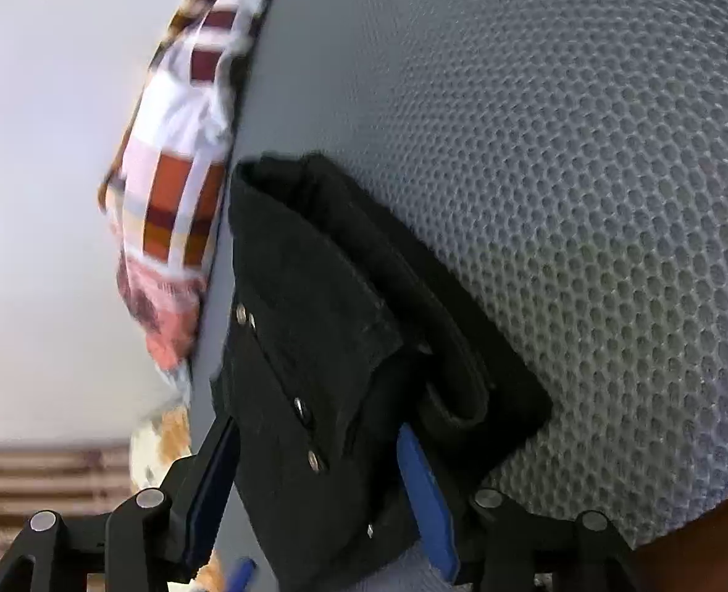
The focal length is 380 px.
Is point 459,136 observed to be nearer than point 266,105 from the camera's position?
Yes

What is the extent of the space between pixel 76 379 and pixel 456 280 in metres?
1.121

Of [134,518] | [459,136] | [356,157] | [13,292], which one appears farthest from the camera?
[13,292]

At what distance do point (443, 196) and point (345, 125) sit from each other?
101 mm

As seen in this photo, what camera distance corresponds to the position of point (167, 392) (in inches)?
41.30

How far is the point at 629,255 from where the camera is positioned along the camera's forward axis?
0.301 ft

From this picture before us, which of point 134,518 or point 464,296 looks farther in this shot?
point 464,296

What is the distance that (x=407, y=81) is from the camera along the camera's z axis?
17.1cm

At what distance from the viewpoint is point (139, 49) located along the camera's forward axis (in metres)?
0.415

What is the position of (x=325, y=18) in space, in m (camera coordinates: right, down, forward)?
(-0.022, -0.217, 0.236)

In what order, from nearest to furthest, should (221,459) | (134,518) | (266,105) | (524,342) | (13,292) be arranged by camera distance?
(134,518) → (221,459) → (524,342) → (266,105) → (13,292)

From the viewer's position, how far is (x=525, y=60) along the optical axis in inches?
4.48

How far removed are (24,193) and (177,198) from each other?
1.225ft

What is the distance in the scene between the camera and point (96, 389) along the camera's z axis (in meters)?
0.902

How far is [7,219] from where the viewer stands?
0.474 m

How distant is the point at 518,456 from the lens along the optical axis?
0.120m

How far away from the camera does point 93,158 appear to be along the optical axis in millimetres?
504

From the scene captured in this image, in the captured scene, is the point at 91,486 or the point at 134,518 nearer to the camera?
the point at 134,518

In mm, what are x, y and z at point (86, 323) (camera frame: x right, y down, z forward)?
(-668, 56, 739)

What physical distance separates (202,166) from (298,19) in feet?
0.778

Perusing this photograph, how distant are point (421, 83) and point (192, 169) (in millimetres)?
374

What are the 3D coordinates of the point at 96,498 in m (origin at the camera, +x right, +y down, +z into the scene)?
(-0.929, 0.708, 0.946)

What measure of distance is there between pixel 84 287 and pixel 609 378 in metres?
0.897
